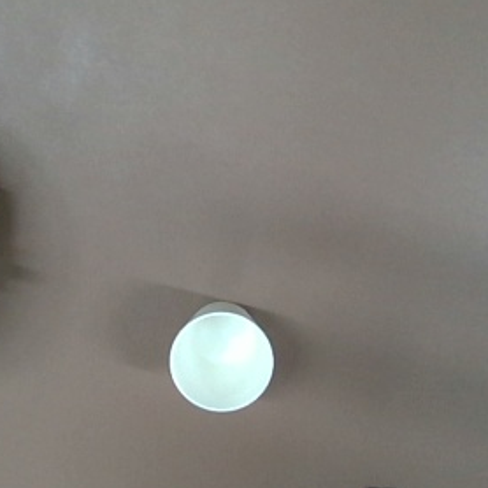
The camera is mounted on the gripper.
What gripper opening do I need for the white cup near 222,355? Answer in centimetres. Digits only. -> 7.6
